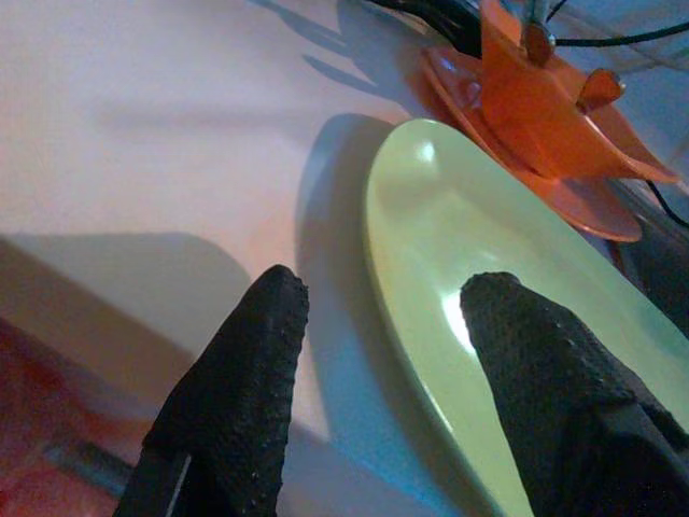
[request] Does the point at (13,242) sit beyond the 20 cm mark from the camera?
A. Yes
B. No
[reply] B
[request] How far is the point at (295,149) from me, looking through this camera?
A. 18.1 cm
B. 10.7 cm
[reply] A
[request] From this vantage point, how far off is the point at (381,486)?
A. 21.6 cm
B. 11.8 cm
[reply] B
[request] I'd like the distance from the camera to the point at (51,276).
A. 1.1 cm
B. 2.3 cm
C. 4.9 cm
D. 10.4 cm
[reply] D
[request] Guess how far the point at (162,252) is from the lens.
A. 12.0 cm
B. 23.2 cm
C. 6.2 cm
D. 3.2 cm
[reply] A
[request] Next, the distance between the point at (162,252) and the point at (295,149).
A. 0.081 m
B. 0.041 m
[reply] A
